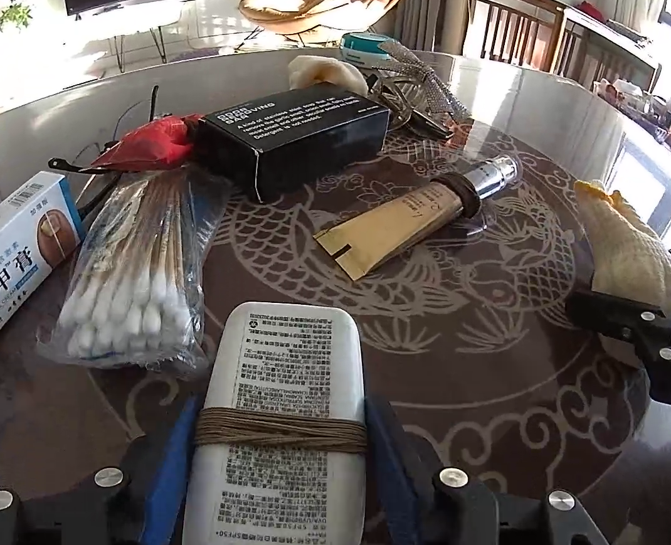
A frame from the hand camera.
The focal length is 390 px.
Report the depth value at the spot at (401,147). I need it in m. -> Approx. 0.264 meters.
how far away is the spot at (401,147) from the spot at (223,0)
I need it in m. -> Approx. 2.576 meters.
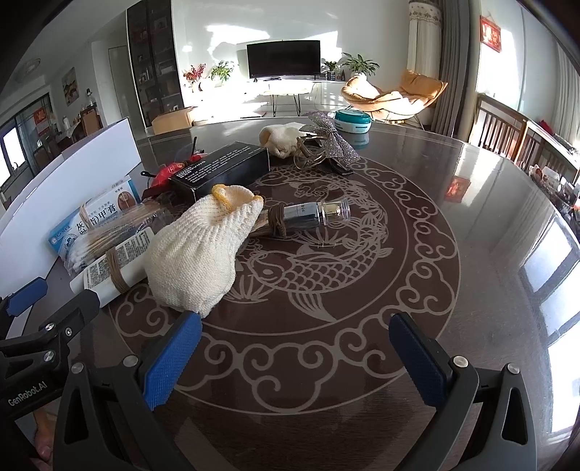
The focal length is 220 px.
Report the depth value at the spot at (224,222). I need it in m. -> Approx. 0.140 meters.
how far away is the spot at (252,76) from the spot at (258,122)
I need it in m. -> Approx. 2.545 meters.
